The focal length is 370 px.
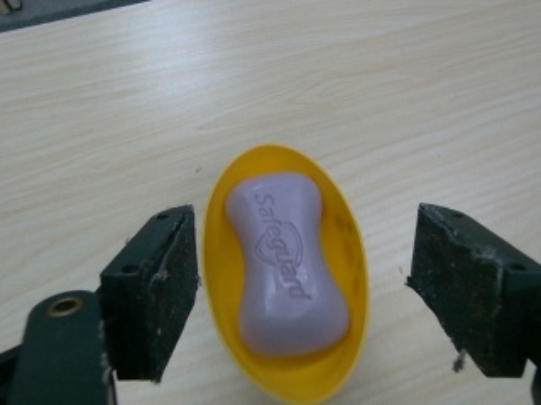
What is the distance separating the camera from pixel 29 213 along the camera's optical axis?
0.247 metres

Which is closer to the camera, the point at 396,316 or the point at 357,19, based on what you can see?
the point at 396,316

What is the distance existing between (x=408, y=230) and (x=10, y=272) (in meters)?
0.253

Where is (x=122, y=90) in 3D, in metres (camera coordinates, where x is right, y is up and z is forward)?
(-0.119, 0.090, 0.296)

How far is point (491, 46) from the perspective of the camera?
314 mm

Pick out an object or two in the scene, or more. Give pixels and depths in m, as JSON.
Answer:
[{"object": "dish", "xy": [354, 253], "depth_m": 0.182}]

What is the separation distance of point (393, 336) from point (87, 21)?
1.184 feet

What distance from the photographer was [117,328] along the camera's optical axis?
0.072m

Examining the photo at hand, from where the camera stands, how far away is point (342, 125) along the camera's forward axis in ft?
0.910

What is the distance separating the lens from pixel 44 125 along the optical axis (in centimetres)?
28.1

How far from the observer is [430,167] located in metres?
0.259

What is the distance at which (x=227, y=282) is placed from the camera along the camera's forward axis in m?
0.175

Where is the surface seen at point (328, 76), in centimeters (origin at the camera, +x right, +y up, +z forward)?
(4.8, 10.3, 30.0)

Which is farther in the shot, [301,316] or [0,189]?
[0,189]

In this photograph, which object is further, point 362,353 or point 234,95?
point 234,95

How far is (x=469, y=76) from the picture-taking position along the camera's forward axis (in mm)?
298

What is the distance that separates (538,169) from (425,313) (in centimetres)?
14.1

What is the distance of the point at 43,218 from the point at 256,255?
0.163m
